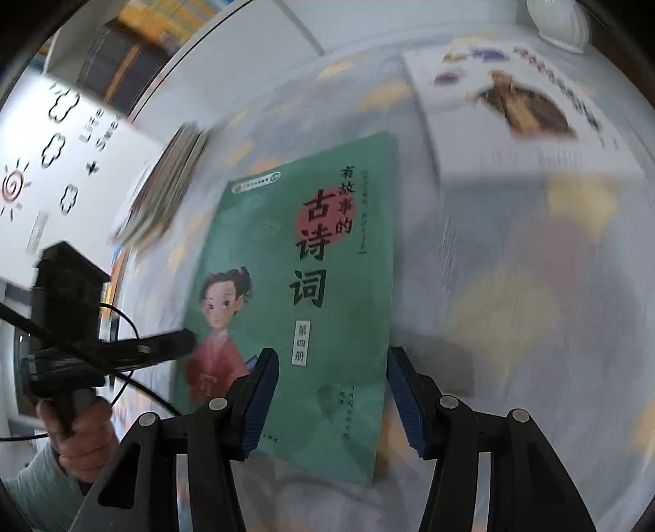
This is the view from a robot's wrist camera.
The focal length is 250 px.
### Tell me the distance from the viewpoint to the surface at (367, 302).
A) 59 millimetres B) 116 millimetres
B)

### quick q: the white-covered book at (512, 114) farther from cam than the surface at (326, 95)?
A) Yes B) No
B)

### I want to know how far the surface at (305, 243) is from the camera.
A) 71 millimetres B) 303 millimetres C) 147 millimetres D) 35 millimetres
C)

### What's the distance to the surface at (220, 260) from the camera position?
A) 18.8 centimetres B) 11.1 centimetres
A)

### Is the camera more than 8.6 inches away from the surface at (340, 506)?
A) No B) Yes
A)

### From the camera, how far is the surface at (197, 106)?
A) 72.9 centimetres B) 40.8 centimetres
B)

